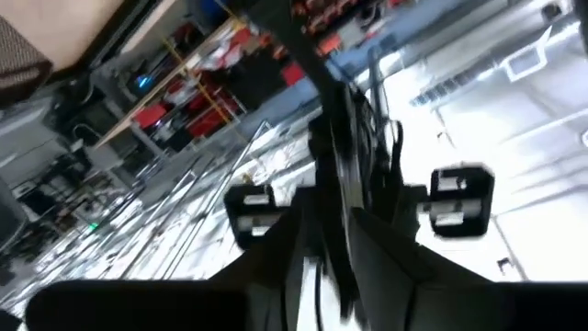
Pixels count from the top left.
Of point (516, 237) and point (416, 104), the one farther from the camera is point (416, 104).
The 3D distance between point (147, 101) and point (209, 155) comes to 12.1 feet.
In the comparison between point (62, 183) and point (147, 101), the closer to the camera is point (147, 101).
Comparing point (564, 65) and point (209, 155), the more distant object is point (209, 155).
